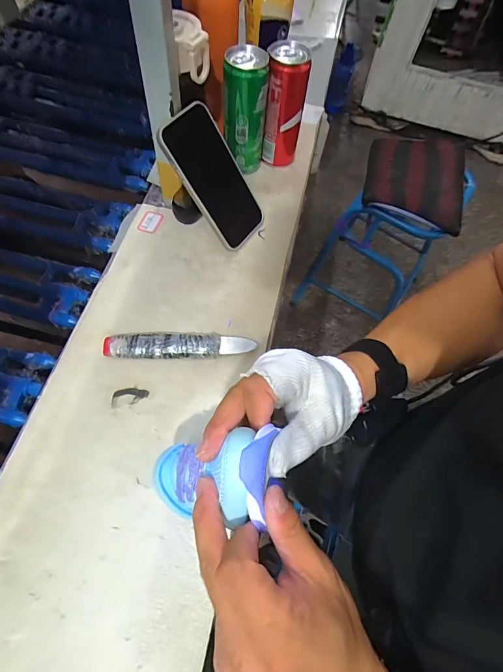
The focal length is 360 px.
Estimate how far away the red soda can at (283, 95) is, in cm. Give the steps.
Opposite edges: (289, 39), (282, 166)
Real size ~ 17.8 cm
Size in the image = sqrt((289 - 282)**2 + (166 - 39)**2) = 127 px
Distance from the camera = focal length * real size / size in the image = 360 * 17.8 / 127 = 50.5 cm
